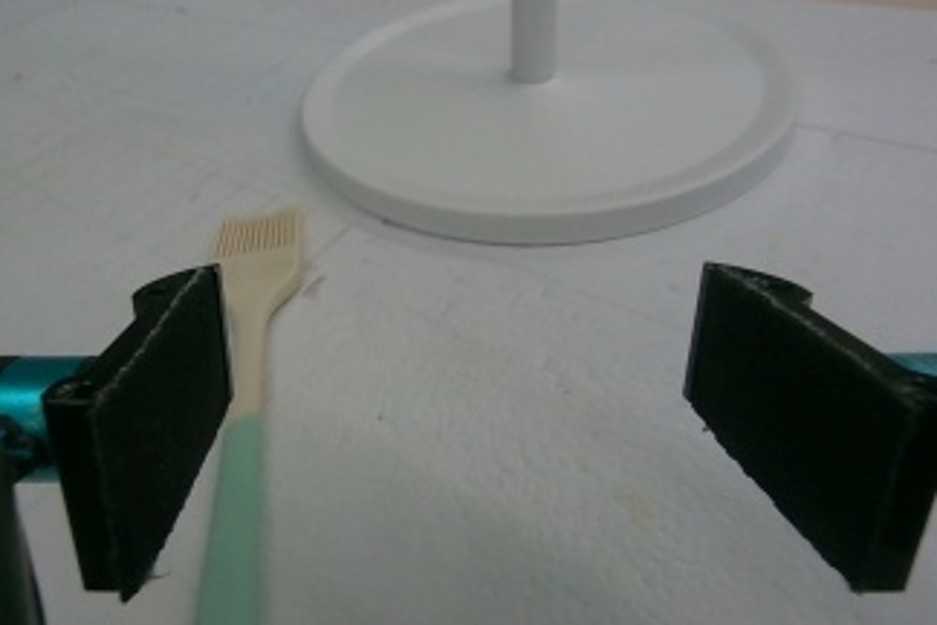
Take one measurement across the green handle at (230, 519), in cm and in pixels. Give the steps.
True size ≈ 1.2 cm
Opposite edges: (212, 519), (261, 519)
Size in pixels = 261 - 212 = 49 px
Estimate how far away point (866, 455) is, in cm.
6.8
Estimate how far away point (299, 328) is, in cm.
19.5
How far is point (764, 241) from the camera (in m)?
0.195
